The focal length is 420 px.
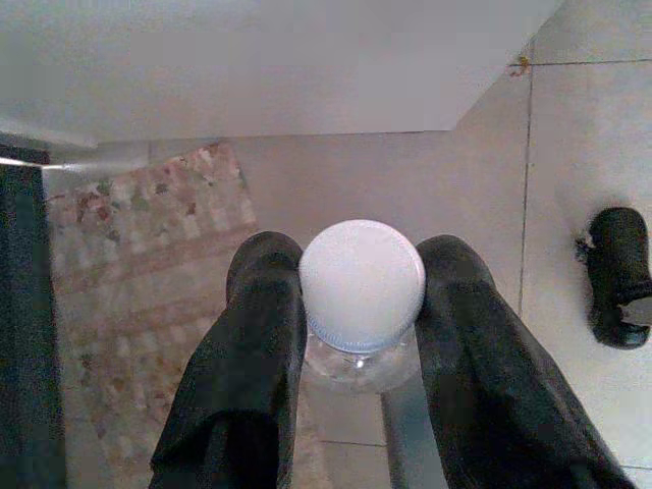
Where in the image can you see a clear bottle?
(361, 285)

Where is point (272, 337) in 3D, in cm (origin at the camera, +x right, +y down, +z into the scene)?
(-0.9, 1.4, 6.4)

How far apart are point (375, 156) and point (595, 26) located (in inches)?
13.39

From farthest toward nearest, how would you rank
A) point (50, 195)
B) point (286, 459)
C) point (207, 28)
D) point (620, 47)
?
point (50, 195) → point (620, 47) → point (207, 28) → point (286, 459)

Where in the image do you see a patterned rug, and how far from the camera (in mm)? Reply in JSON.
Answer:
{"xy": [143, 265], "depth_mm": 687}

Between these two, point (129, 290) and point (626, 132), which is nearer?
point (626, 132)

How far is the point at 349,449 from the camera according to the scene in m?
0.677

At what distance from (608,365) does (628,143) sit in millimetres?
317

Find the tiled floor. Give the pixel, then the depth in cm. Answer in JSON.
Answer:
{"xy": [480, 205], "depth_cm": 60.1}

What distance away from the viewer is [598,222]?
0.578m

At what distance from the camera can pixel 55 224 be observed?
0.697 meters

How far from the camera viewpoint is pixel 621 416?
0.605m

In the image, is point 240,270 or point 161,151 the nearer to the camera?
point 240,270

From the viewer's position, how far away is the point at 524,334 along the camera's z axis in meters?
0.065

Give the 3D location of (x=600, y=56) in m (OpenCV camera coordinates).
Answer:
(0.368, -0.255, 0.563)

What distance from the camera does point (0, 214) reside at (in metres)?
0.626

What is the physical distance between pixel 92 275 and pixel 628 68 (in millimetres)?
867

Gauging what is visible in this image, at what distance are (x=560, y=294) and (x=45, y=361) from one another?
32.81 inches

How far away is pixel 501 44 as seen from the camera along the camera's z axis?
284 millimetres

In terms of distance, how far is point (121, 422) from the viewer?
726 millimetres
